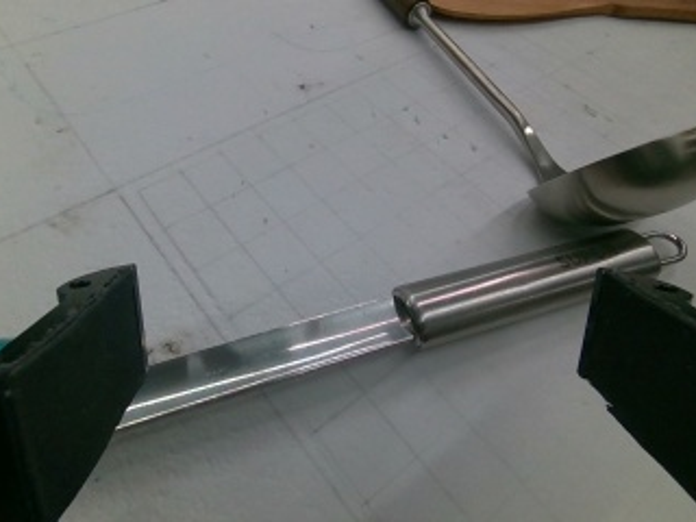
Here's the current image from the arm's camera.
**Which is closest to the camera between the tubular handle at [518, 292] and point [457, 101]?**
tubular handle at [518, 292]

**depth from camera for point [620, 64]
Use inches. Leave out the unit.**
10.9

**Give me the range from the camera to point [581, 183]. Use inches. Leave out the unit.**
6.8

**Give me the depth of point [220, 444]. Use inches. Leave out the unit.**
5.4

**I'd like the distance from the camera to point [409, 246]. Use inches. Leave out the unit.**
7.3

